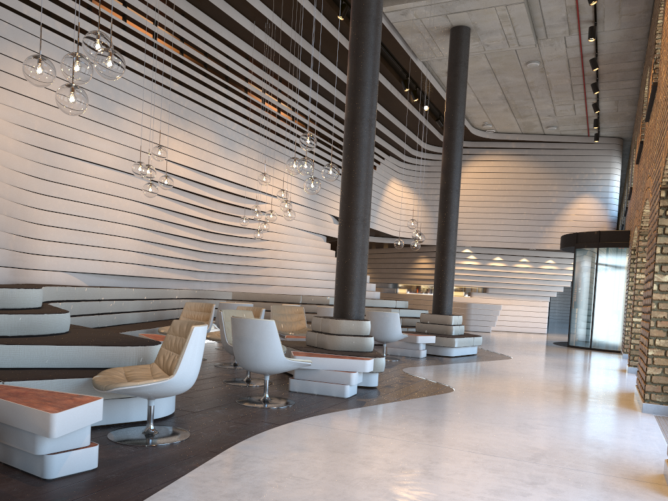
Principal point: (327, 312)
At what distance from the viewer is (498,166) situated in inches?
709

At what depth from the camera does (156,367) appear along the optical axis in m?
4.08

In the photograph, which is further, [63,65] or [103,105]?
[103,105]

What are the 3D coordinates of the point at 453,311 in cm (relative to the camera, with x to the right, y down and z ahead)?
(414, -4, 1883)

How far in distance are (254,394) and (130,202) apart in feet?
13.5

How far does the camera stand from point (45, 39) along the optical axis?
22.3 ft

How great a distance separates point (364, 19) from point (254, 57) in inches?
179

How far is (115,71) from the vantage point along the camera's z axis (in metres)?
3.17

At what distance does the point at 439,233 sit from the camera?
35.3 ft

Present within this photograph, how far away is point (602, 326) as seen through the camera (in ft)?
43.5

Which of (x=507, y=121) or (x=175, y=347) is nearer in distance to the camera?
(x=175, y=347)

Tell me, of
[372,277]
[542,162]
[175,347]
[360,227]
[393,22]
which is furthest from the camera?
[372,277]

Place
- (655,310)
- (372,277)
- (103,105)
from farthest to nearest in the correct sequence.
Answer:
(372,277) > (103,105) > (655,310)

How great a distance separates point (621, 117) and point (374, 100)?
1177cm

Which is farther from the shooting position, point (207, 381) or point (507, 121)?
point (507, 121)

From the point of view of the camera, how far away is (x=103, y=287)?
24.8 ft

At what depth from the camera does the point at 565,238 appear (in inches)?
566

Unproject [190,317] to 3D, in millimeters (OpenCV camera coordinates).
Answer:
(-1928, 65, 8085)

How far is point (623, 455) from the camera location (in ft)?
13.1

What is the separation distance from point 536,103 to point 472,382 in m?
10.5

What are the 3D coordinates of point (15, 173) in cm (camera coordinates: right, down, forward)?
(-345, -154, 636)

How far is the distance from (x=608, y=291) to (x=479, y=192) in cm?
623

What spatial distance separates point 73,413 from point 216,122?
784 cm
